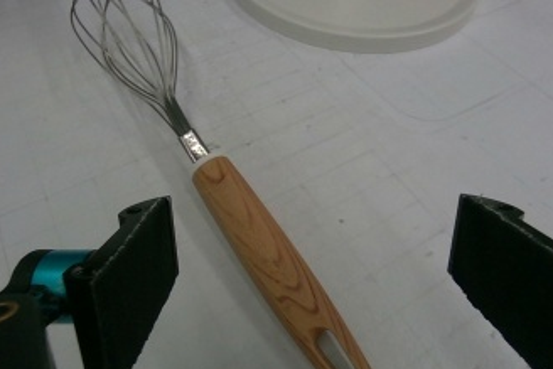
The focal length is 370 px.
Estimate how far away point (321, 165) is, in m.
0.202
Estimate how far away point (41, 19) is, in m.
0.265
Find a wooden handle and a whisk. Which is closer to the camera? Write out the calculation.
Wooden handle: at (285, 282), depth ≈ 14.8 cm
Whisk: at (134, 53), depth ≈ 24.9 cm
Compare the depths: 14.8 < 24.9
Closer: wooden handle
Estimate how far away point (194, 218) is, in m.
0.183
